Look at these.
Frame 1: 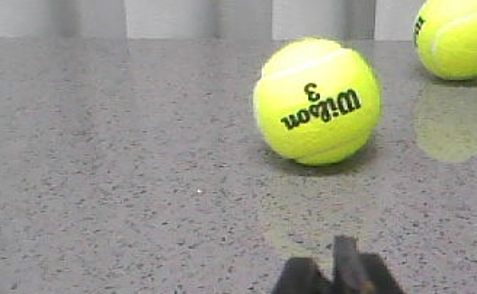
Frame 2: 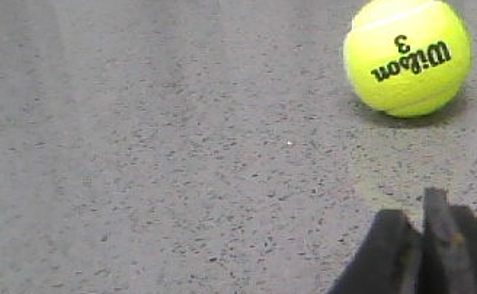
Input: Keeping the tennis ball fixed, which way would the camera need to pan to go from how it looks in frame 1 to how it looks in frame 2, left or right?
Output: Left
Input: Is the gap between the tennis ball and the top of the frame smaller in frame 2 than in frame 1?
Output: Yes
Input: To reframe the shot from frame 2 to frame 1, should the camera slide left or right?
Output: Right
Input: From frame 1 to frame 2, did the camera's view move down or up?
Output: Down
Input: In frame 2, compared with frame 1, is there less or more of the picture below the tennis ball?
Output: More
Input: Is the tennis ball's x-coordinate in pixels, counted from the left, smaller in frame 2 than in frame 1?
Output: No
